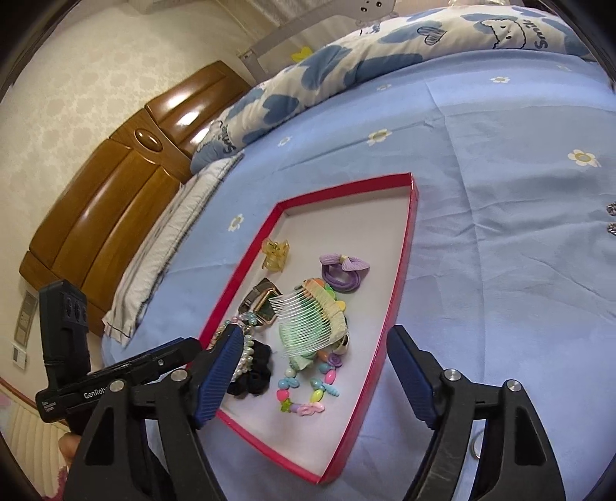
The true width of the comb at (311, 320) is 5 centimeters.
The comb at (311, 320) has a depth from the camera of 19 centimeters.
